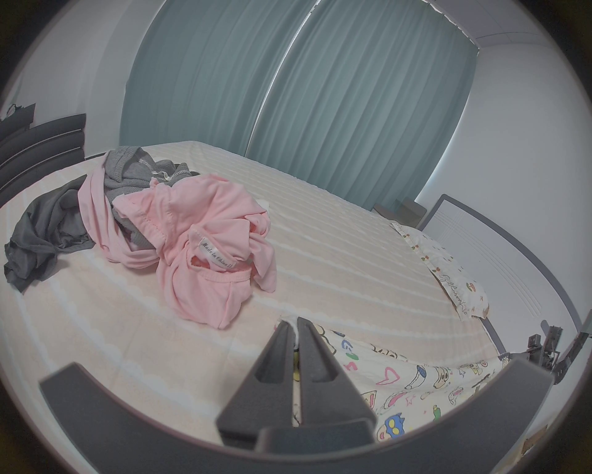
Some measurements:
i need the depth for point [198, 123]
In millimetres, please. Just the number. 1059
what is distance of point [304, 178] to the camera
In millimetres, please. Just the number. 1309
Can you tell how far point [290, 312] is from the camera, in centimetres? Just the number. 22.8
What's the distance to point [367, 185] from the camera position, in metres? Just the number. 1.346
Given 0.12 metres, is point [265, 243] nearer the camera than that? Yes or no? No
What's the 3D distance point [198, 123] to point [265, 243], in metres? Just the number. 1.513
